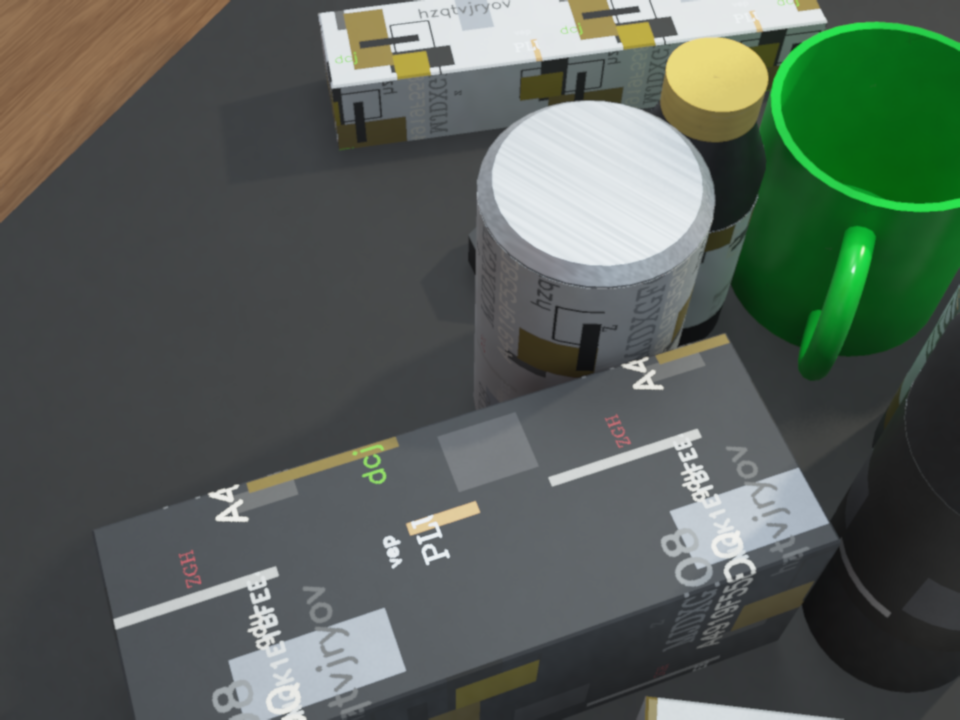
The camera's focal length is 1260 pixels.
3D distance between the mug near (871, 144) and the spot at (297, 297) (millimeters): 225
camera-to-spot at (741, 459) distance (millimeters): 349
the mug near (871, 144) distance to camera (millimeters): 478
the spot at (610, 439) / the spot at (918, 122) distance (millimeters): 196
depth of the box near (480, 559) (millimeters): 332
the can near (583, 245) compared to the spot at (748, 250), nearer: can near (583, 245)
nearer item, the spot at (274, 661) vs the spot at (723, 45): spot at (274, 661)
